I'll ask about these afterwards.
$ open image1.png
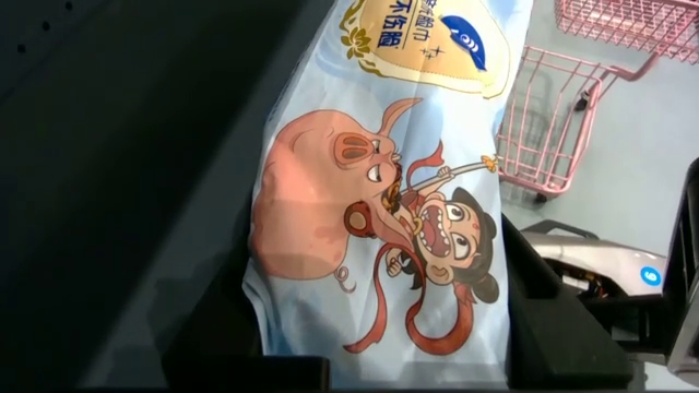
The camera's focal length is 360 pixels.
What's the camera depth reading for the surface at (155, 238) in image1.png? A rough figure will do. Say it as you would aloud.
Twenty-one centimetres.
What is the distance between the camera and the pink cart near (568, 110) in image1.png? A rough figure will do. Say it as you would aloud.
One hundred thirty-seven centimetres.
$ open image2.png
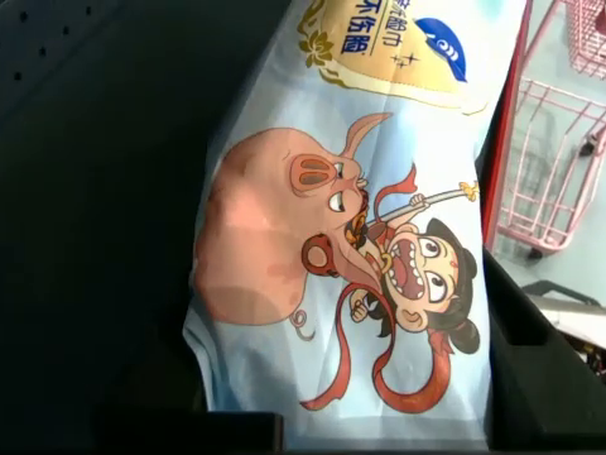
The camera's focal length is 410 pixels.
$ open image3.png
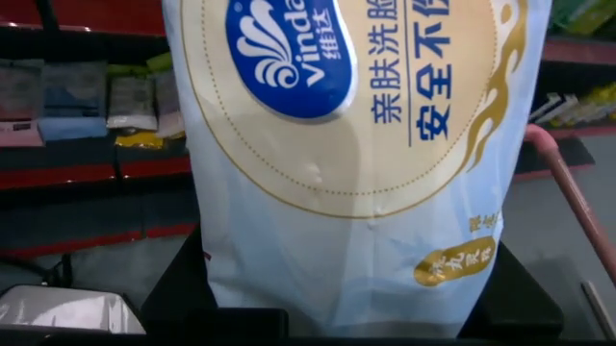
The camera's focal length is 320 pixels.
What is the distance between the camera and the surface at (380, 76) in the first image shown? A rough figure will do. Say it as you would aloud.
Eleven centimetres.
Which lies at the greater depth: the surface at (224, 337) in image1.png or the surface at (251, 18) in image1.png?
The surface at (251, 18) in image1.png.
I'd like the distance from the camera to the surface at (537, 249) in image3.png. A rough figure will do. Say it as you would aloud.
One hundred eighty-one centimetres.
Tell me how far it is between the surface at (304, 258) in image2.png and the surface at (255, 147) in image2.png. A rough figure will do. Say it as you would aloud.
Three centimetres.
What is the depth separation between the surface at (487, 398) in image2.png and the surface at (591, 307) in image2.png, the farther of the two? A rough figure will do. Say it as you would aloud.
Eighty-six centimetres.
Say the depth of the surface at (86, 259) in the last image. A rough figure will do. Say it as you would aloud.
One hundred five centimetres.
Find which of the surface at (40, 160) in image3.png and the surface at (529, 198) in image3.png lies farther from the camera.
The surface at (529, 198) in image3.png.
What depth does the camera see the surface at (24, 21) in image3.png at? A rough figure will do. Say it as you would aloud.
Thirty-five centimetres.
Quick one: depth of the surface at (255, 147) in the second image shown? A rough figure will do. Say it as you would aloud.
Eleven centimetres.
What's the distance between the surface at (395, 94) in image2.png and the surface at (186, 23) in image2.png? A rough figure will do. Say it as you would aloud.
Twenty-seven centimetres.
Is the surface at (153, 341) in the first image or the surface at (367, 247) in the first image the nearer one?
The surface at (367, 247) in the first image.
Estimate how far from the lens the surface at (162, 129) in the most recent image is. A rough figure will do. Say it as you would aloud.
Seventy-three centimetres.
